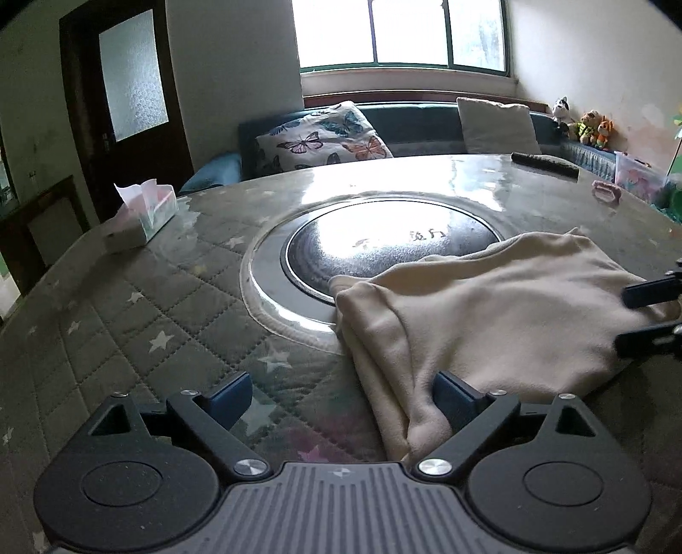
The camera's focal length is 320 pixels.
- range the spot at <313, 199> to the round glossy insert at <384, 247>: 18.0 centimetres
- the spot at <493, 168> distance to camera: 53.3 centimetres
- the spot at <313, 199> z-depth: 44.4 centimetres
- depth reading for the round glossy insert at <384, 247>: 31.5 centimetres
